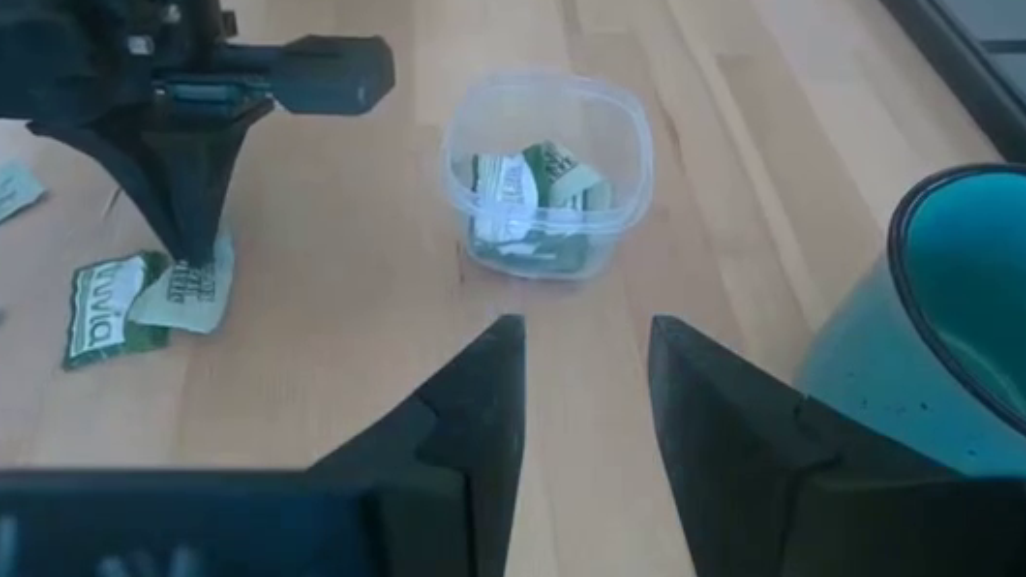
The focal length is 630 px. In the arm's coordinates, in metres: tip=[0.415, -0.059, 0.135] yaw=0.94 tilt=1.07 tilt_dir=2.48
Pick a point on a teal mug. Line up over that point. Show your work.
Teal mug: at (965, 372)
Going straight down, the gripper lands at: (532, 575)
Error right in the image ≈ 0.112 m
Error up in the image ≈ 0.030 m
Image right, in the arm's axes = (cos(yaw), sin(yaw)) = (cos(0.94), sin(0.94)) = (0.590, 0.808)
Image up, in the arm's axes = (-sin(yaw), cos(yaw)) = (-0.808, 0.590)
Move = error right · image right + error up · image up = 0.112 · (0.590, 0.808) + 0.030 · (-0.808, 0.590) = (0.042, 0.108) m
Target = tip + move = (0.415, -0.059) + (0.042, 0.108) = (0.457, 0.049) m
Distance to move = √(0.042² + 0.108²) = 0.116 m
Lined up to begin with (within 0.02 m)? 0.116 ≥ 0.02, so no
